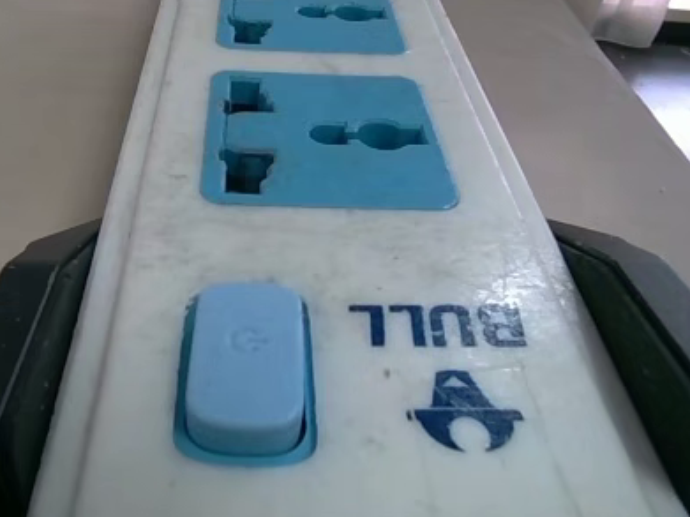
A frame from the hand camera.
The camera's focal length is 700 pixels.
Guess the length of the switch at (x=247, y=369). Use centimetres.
1.7 centimetres
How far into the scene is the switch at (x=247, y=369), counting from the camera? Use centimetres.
6.6 centimetres
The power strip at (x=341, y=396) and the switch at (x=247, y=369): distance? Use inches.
0.4 inches
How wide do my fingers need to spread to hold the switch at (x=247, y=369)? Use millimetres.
11 millimetres
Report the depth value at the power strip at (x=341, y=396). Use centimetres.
6.7 centimetres
